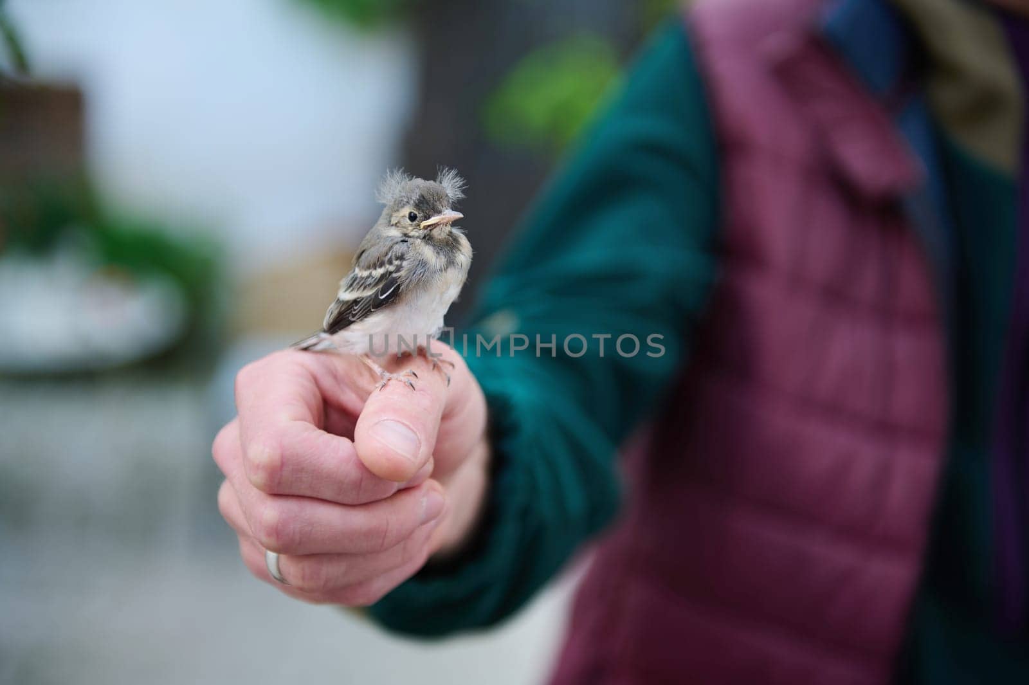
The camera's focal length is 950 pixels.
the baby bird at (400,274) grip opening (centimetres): 3.6
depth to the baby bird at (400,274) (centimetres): 31.9
